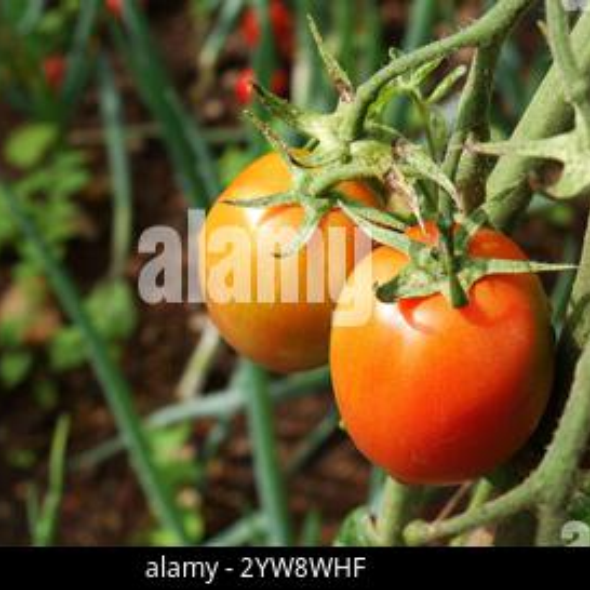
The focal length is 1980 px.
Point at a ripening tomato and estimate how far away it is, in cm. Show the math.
Position in the image: (441, 368)
Opposite edges: (366, 454), (528, 275)
Size in pixels = sqrt((528 - 366)^2 + (454 - 275)^2) = 241 px
Real size: about 6.0 cm
Distance = focal length * real size / size in pixels = 1980 * 6.0 / 241 = 49.3 cm
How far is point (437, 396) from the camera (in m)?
0.492
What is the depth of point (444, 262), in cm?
48.0
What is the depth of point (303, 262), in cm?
51.9
